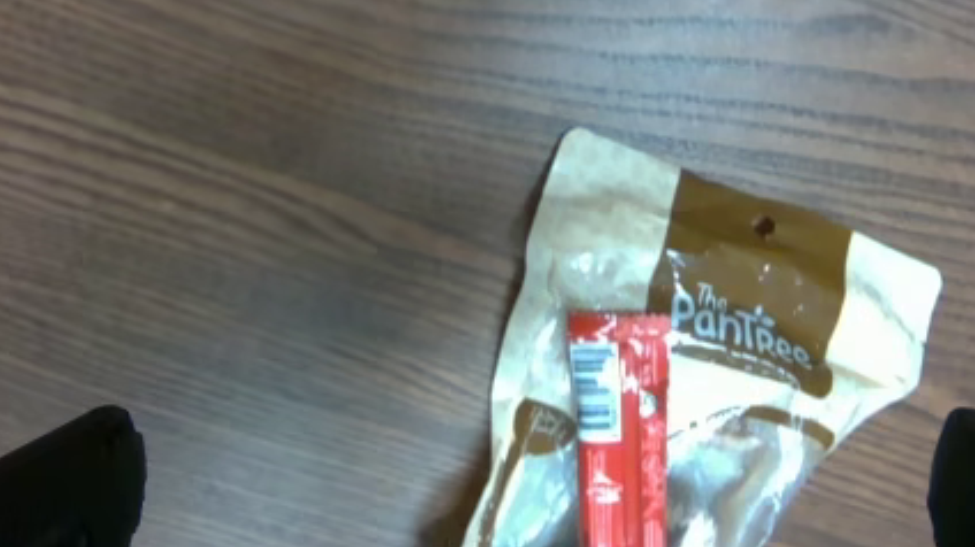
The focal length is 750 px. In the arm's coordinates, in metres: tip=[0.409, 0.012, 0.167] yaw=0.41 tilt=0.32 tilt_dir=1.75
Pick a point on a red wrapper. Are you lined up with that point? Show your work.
Red wrapper: at (619, 341)
Where the gripper would land: (486, 212)
Offset right in the picture ≈ 0.043 m
Offset up in the picture ≈ -0.037 m
Picture right, in the arm's axes = (cos(yaw), sin(yaw)) = (cos(0.41), sin(0.41)) = (0.917, 0.399)
Picture up, in the arm's axes = (-sin(yaw), cos(yaw)) = (-0.399, 0.917)
Move = offset right · picture right + offset up · picture up = 0.043 · (0.917, 0.399) + (-0.037) · (-0.399, 0.917) = (0.054, -0.017) m
Goal = tip + move = (0.409, 0.012) + (0.054, -0.017) = (0.463, -0.005) m
Distance to move = √(0.054² + (-0.017)²) = 0.057 m
Lined up (within 0.02 m)? 0.057 ≥ 0.02, so no
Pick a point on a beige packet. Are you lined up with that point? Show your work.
Beige packet: at (796, 302)
Where the gripper would land: (486, 212)
Offset right in the picture ≈ 0.107 m
Offset up in the picture ≈ -0.028 m
Picture right, in the arm's axes = (cos(yaw), sin(yaw)) = (cos(0.41), sin(0.41)) = (0.917, 0.399)
Picture up, in the arm's axes = (-sin(yaw), cos(yaw)) = (-0.399, 0.917)
Move = offset right · picture right + offset up · picture up = 0.107 · (0.917, 0.399) + (-0.028) · (-0.399, 0.917) = (0.109, 0.017) m
Goal = tip + move = (0.409, 0.012) + (0.109, 0.017) = (0.518, 0.029) m
Distance to move = √(0.109² + 0.017²) = 0.110 m
Lined up (within 0.02 m)? 0.110 ≥ 0.02, so no
